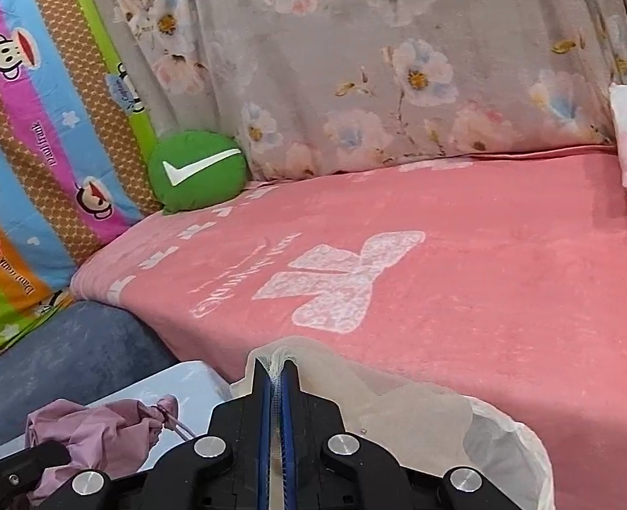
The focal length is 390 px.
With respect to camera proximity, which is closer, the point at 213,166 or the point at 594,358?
the point at 594,358

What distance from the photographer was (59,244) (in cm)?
101.8

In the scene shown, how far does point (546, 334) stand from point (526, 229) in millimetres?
240

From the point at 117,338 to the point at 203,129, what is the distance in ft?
2.799

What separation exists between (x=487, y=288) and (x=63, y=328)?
3.418ft

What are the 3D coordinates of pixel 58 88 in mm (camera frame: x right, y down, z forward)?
(-798, -553, 965)

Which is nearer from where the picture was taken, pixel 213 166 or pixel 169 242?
pixel 169 242

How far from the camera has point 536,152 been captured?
0.792 m

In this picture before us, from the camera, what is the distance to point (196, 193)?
1291 mm

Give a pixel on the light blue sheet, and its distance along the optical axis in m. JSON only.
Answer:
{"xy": [186, 389], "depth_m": 0.537}

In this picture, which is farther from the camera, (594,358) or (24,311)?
(24,311)

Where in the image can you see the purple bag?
(105, 426)

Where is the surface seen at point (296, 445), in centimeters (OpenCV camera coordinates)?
(-0.3, 4.3, 8.1)

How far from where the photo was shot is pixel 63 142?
1.001m

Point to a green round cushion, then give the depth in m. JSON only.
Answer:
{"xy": [199, 172], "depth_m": 1.286}

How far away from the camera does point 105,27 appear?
106.9 centimetres

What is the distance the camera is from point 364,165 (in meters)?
1.110

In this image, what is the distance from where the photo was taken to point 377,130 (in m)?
1.008

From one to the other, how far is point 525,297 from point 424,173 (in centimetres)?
54.0

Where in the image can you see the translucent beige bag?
[400,401]

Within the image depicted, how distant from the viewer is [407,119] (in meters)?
0.940
